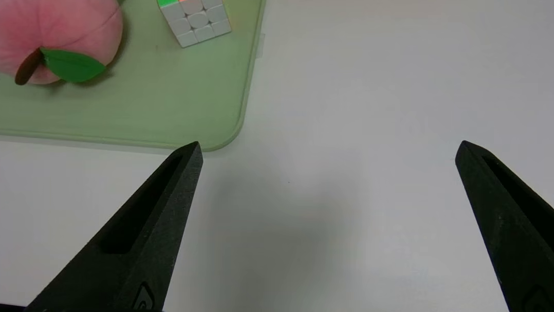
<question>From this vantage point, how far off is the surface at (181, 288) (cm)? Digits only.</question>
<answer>26.5</answer>
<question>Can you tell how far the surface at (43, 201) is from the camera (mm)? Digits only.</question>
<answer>306</answer>
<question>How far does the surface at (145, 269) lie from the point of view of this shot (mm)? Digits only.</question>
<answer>76</answer>
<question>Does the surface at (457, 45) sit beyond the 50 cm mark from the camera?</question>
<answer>No.</answer>
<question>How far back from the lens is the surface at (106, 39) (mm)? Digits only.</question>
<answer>315</answer>
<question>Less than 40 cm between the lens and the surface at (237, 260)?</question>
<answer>Yes.</answer>
